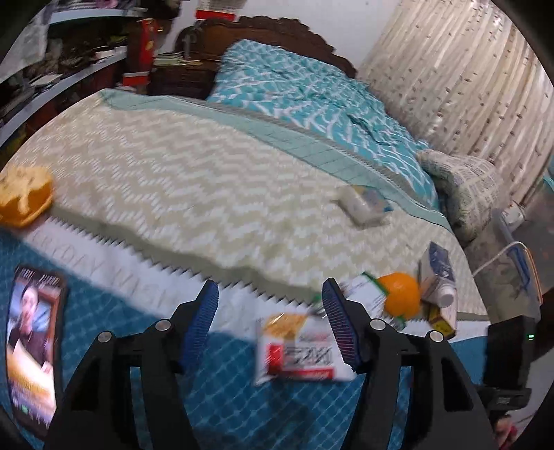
Question: How far is the point near <364, 205> from me, looking through this camera? Round it.
Answer: approx. 30 centimetres

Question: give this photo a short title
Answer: gripper over a cluttered bed

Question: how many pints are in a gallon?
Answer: 8 pints

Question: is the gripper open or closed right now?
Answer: it's open, with a gap between the two dark fingers.

Question: What is the distance between the camera and the point near <438, 277>? Round it.
Answer: approx. 22 centimetres

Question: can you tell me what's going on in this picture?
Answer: a dark two-fingered gripper is reaching over a bed with a pale sheet and blue patterned fabric, where several small items are scattered near the fingers.

